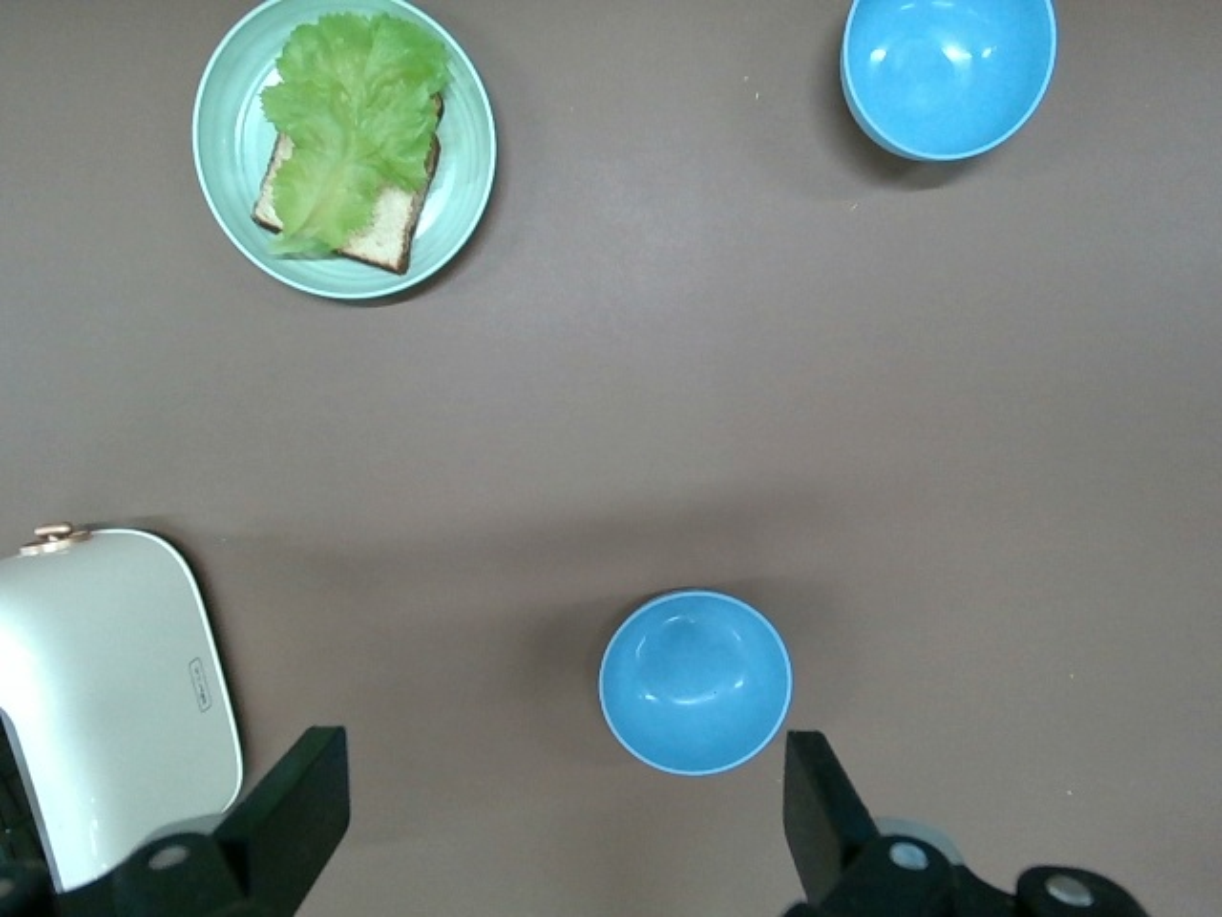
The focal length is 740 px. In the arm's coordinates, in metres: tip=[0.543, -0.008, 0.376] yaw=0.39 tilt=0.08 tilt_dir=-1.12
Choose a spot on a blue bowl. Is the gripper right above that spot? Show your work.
Blue bowl: pixel (697, 677)
Where the gripper would land: (600, 466)
Gap right in the image ~ 0.069 m
Gap up in the image ~ -0.163 m
Image right, in the arm's axes = (cos(yaw), sin(yaw)) = (cos(0.39), sin(0.39)) = (0.925, 0.380)
Image up, in the arm's axes = (-sin(yaw), cos(yaw)) = (-0.380, 0.925)
Move = gap right * image right + gap up * image up = 0.069 * (0.925, 0.380) + (-0.163) * (-0.380, 0.925) = (0.126, -0.125) m
New position = tip + move = (0.543, -0.008) + (0.126, -0.125) = (0.669, -0.133) m
Length of the move = sqrt(0.126**2 + (-0.125)**2) = 0.177 m
Lined up (within 0.02 m)? 0.177 >= 0.02, so no
